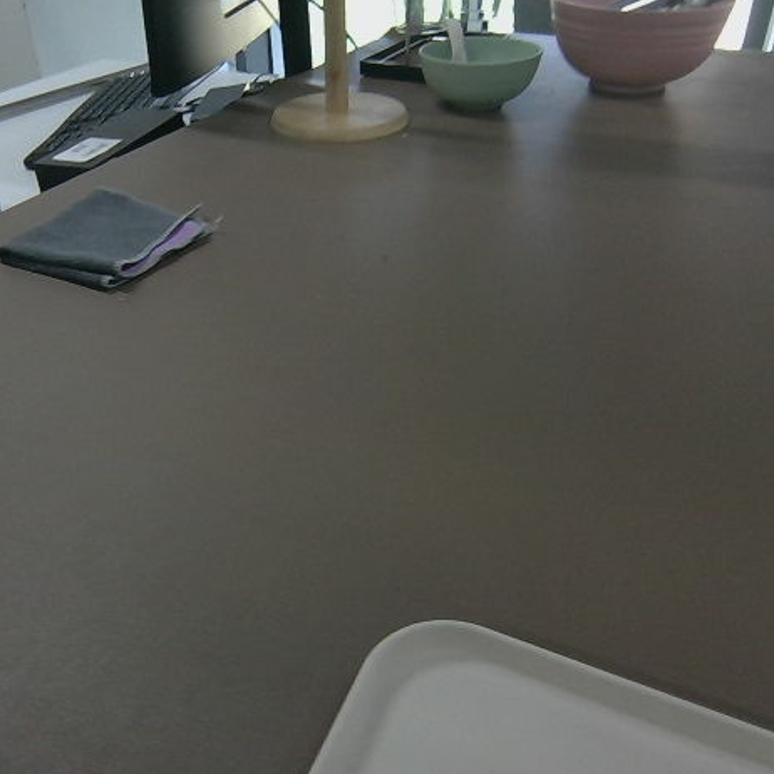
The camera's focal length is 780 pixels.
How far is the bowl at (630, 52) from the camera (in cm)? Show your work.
Actual size ≈ 16.2 cm
Edges: (557, 38), (712, 49)
Size in pixels = √((712 − 557)² + (49 − 38)²) = 155 px
Depth = focal length × actual size / size in pixels = 780 × 16.2 / 155 = 81.5 cm
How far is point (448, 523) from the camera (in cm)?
35.4
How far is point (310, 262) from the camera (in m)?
0.579
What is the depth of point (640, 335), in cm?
47.2
